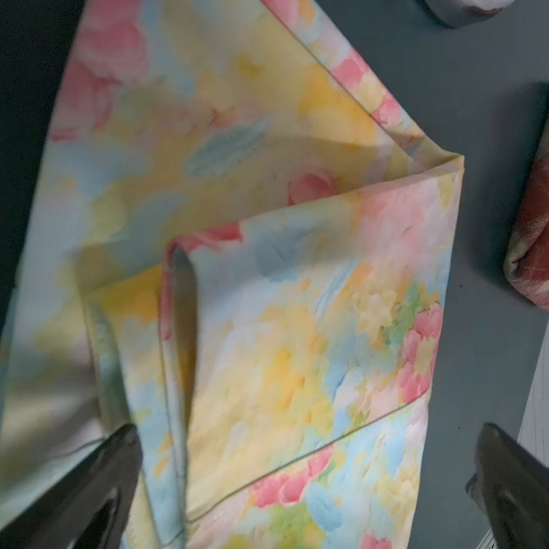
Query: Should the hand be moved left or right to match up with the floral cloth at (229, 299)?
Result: left
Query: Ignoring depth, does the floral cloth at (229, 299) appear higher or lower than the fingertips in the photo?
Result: higher
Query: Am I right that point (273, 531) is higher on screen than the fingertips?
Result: no
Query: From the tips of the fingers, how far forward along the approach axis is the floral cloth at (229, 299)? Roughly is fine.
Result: 2 centimetres
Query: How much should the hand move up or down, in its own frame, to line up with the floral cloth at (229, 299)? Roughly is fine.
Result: 3 centimetres up
